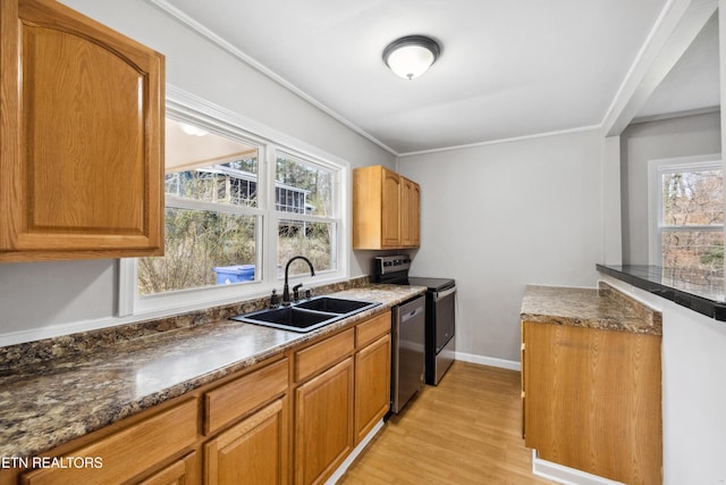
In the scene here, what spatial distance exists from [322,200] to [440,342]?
180 centimetres

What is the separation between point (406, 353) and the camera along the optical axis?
8.29 ft

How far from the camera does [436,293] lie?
297cm

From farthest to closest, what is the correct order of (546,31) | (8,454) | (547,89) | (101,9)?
(547,89) → (546,31) → (101,9) → (8,454)

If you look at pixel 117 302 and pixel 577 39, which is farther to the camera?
pixel 577 39

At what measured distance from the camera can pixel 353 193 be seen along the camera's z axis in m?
3.13

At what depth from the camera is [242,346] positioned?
1310 mm

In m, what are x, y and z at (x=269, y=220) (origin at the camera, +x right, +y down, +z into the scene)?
(-0.65, -0.15, 2.17)

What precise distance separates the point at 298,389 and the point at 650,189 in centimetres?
345

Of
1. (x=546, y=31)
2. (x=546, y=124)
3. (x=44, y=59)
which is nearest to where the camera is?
(x=44, y=59)

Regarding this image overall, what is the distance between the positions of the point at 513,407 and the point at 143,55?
10.7 feet

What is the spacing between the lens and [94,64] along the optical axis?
1.02m

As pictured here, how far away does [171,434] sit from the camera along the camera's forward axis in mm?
951

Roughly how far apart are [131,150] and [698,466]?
2486 mm

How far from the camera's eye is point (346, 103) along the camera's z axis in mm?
2594

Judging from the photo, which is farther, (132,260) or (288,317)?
(288,317)

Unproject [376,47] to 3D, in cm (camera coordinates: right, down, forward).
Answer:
(8, -114, 182)

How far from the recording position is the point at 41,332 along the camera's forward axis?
3.73 ft

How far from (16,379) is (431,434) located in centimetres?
224

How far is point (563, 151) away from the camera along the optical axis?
3191 mm

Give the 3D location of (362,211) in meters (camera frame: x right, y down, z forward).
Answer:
(-0.01, -0.30, 3.09)

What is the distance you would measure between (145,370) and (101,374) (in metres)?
0.13

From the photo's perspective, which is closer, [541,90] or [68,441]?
[68,441]
